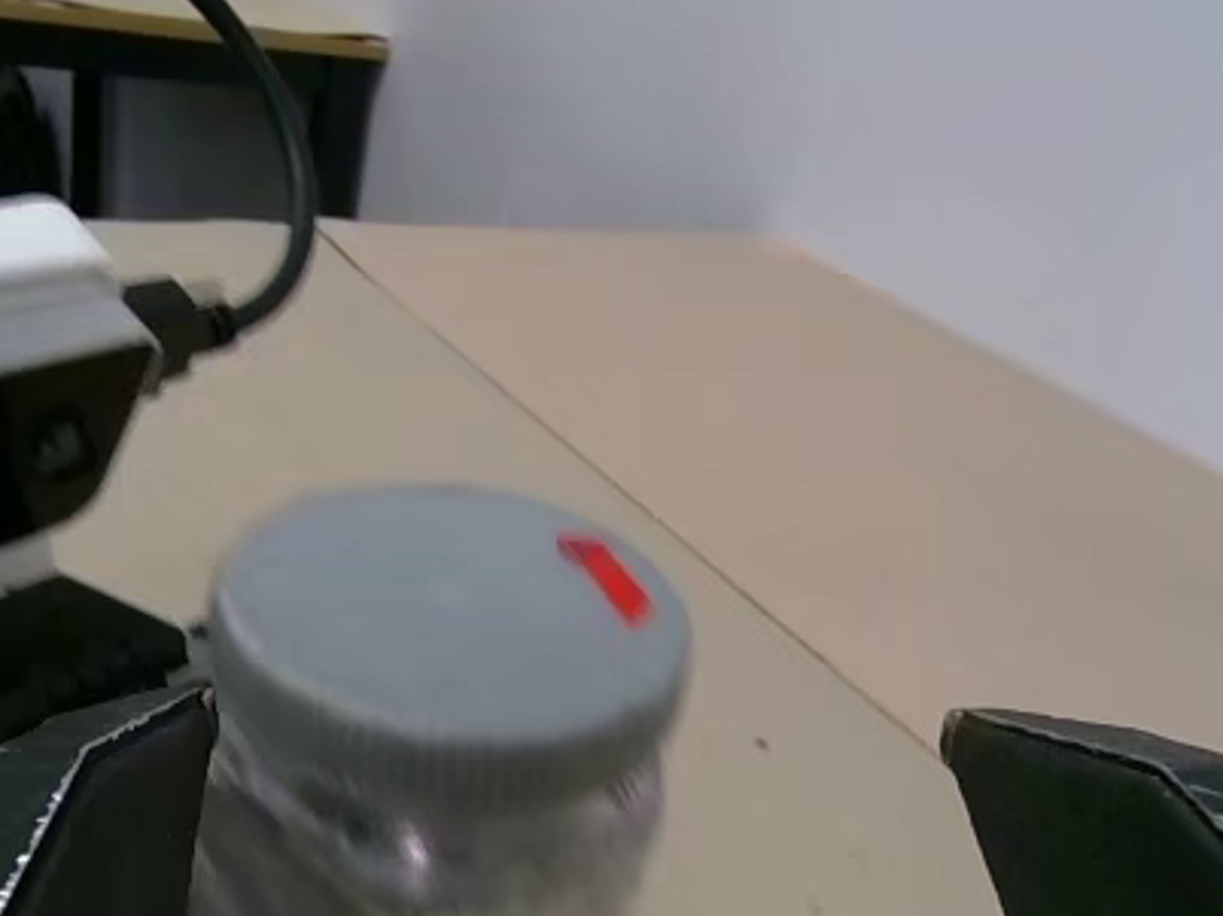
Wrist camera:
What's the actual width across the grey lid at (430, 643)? The breadth of the grey lid at (430, 643) is about 0.047 meters.
